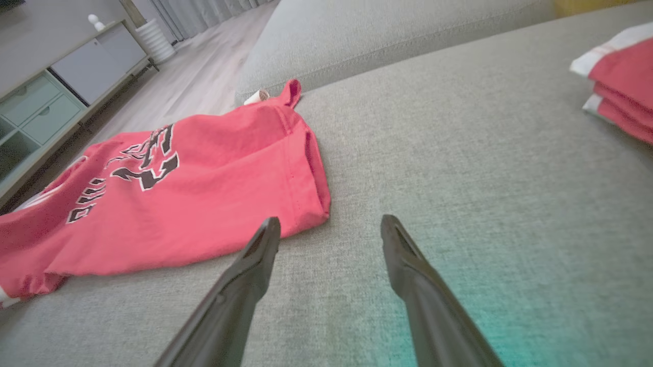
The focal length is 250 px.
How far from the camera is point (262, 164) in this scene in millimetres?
173

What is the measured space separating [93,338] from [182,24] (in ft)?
13.14

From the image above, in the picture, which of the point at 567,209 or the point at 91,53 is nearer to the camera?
the point at 567,209

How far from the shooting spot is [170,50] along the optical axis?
264.0cm

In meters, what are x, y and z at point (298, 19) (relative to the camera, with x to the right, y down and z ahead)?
(-0.058, -0.376, 0.505)

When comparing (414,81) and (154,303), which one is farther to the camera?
(414,81)

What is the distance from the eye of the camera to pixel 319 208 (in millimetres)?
130

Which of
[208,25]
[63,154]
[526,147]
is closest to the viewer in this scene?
[526,147]

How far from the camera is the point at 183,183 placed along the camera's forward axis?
19.5 cm

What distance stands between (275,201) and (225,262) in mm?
46

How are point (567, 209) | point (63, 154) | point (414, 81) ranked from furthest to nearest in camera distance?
point (63, 154) → point (414, 81) → point (567, 209)

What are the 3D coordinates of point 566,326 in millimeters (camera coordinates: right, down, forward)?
(83, 43, 83)

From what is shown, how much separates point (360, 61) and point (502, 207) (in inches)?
13.85

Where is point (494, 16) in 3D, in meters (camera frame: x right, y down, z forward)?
(0.233, -0.262, 0.338)

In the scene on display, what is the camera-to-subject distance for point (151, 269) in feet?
0.53

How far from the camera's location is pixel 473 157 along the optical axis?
138 mm

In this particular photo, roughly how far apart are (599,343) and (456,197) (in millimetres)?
73

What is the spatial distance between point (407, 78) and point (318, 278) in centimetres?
19.6

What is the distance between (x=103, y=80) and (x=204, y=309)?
269.0 cm

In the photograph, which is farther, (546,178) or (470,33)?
(470,33)

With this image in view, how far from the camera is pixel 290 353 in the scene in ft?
0.34

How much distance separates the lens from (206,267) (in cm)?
14.8

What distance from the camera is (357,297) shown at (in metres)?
0.11
